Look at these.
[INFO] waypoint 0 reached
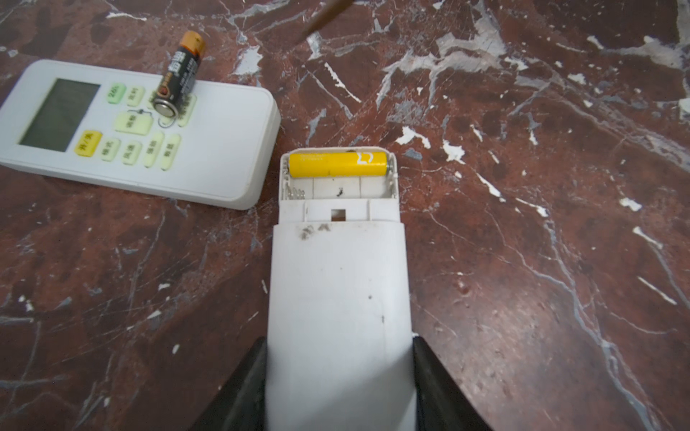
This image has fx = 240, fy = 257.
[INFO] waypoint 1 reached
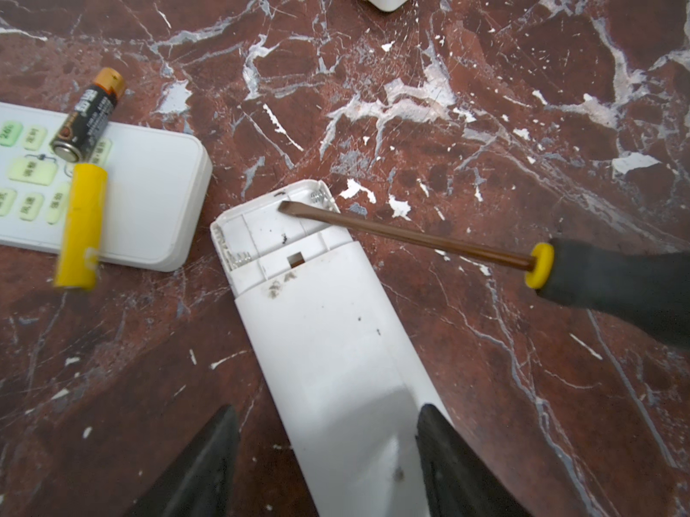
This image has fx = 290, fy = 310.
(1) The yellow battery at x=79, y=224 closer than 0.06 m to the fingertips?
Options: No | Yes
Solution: No
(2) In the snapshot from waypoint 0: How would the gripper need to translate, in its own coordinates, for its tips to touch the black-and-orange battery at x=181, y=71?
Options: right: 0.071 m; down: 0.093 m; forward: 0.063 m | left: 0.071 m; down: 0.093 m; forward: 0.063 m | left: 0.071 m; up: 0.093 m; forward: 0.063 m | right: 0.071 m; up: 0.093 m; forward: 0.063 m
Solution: left: 0.071 m; up: 0.093 m; forward: 0.063 m
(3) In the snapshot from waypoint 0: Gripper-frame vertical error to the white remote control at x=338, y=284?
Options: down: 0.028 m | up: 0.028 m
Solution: up: 0.028 m
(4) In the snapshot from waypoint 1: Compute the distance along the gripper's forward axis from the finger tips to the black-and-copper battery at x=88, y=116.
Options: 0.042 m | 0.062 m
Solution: 0.062 m
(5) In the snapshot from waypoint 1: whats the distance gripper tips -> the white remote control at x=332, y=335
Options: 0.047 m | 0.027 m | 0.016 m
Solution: 0.027 m
